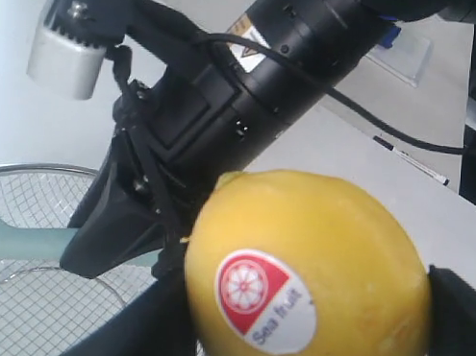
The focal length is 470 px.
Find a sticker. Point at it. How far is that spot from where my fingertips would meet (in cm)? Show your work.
Where the fingertips would meet: pixel (309, 301), depth ≈ 12.0 cm
Sticker: pixel (264, 301), depth ≈ 9.2 cm
Ahead = object depth - fingertip depth = 9.2 - 12.0 = -2.8 cm
Right of the fingertips ≈ -0.9 cm
Down from the fingertips ≈ -0.7 cm
Straight-line distance = √(ahead² + right² + down²) = √((-2.8)² + (-0.9)² + (-0.7)²) = 3.0 cm
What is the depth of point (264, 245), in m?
0.09
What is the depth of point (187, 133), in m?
0.22
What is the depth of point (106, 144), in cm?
47.5
